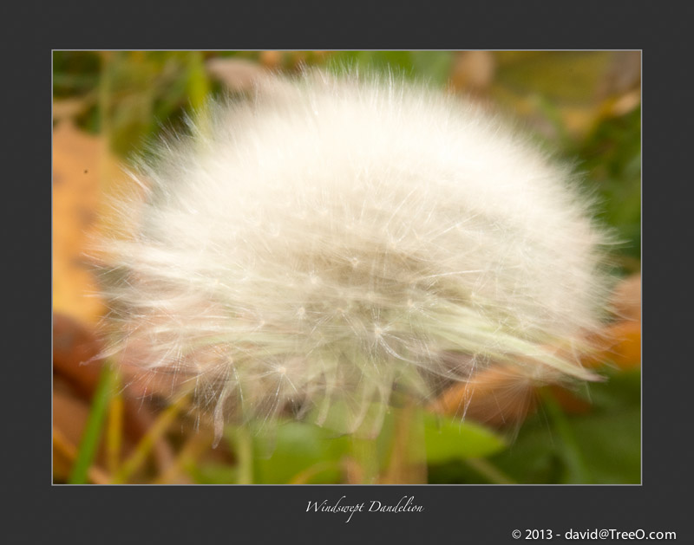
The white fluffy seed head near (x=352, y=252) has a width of 43 millimetres.
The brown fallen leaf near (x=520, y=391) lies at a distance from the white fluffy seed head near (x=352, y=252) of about 21 millimetres.
